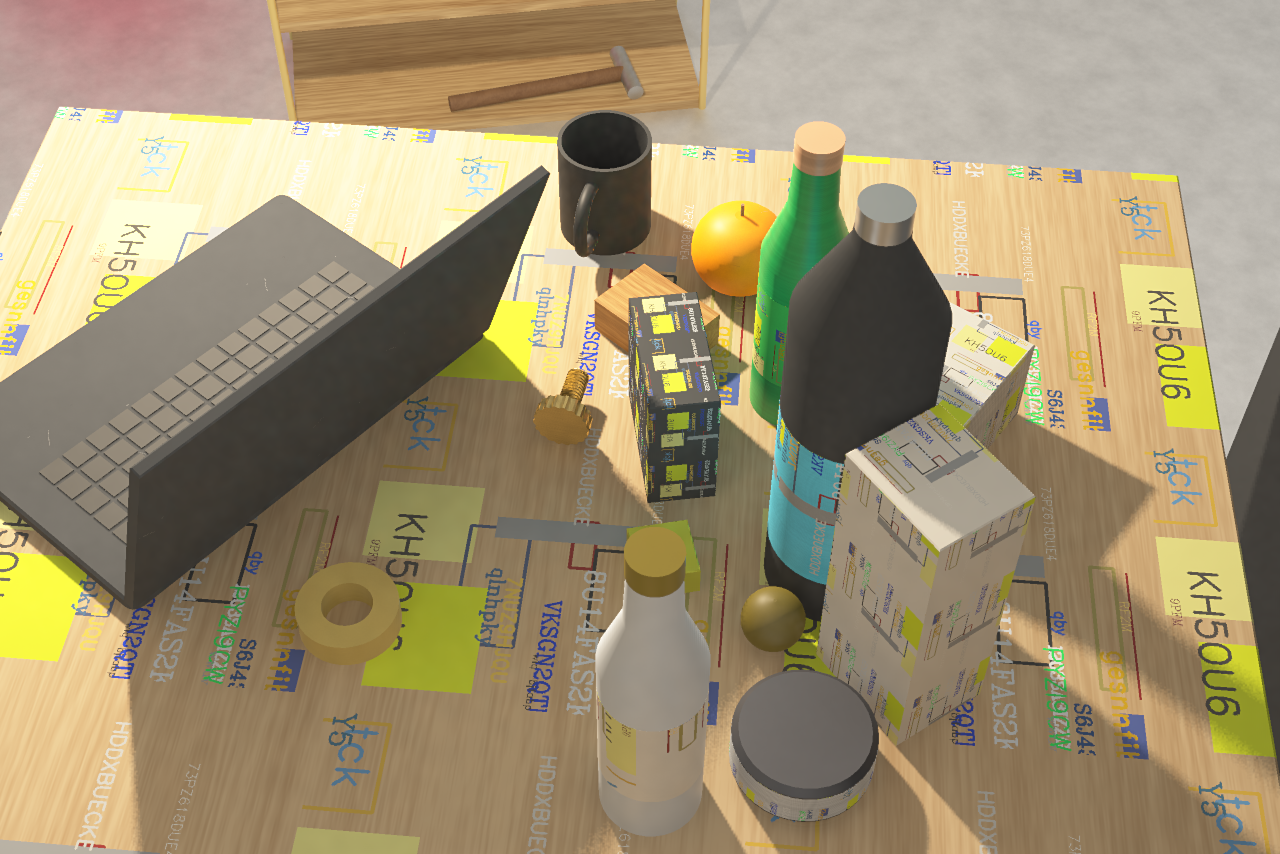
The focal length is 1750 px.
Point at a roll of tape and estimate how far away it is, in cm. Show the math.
Pixel: (359, 634)
Edges: (298, 626), (399, 600)
Apparent span = sqrt((399 - 298)^2 + (626 - 600)^2) = 104 px
Physical span: about 6.3 cm
Depth = focal length * physical span / apparent span = 1750 * 6.3 / 104 = 106.0 cm
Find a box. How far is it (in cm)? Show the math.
Pixel: (673, 397)
Edges: (664, 295), (684, 498)
Apparent span = sqrt((684 - 664)^2 + (498 - 295)^2) = 204 px
Physical span: about 13.3 cm
Depth = focal length * physical span / apparent span = 1750 * 13.3 / 204 = 114.1 cm
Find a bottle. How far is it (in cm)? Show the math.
Pixel: (652, 693)
Edges: (596, 681), (708, 681)
Apparent span = 708 - 596 = 112 px
Physical span: about 5.8 cm
Depth = focal length * physical span / apparent span = 1750 * 5.8 / 112 = 90.6 cm
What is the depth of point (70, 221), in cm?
132.7
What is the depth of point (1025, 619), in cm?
109.4
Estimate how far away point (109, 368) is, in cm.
121.3
